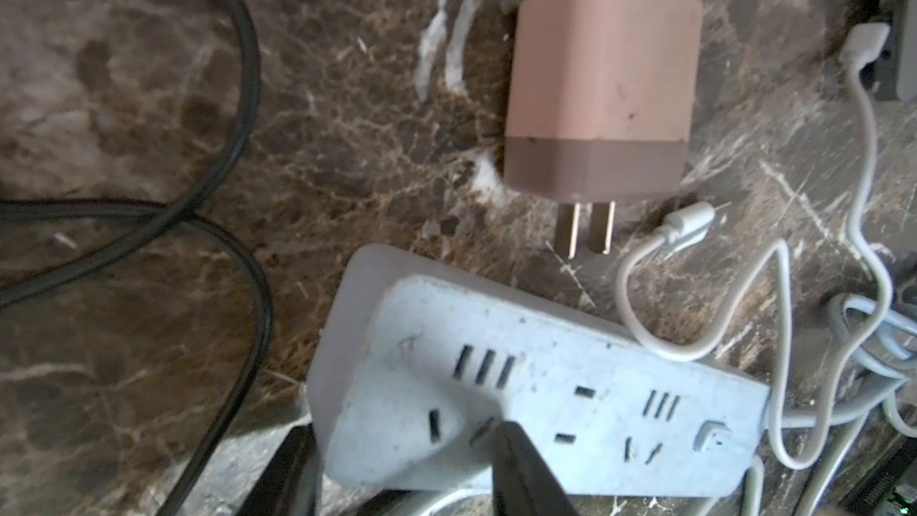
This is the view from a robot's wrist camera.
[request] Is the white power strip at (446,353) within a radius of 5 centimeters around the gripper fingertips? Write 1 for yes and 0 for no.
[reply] 1
